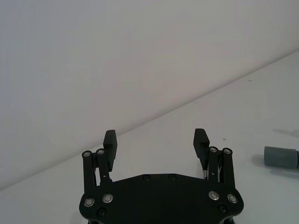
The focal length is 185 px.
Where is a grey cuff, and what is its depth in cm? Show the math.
Location: (280, 157)
Edge pixels: (280, 168), (282, 148)
Size in pixels = sqrt((282 - 280)^2 + (168 - 148)^2) = 20 px
Actual size ≈ 2.8 cm
Depth = focal length * actual size / size in pixels = 185 * 2.8 / 20 = 25.9 cm
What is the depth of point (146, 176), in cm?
10.8
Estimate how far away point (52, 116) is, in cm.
36.9
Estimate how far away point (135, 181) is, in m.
0.10
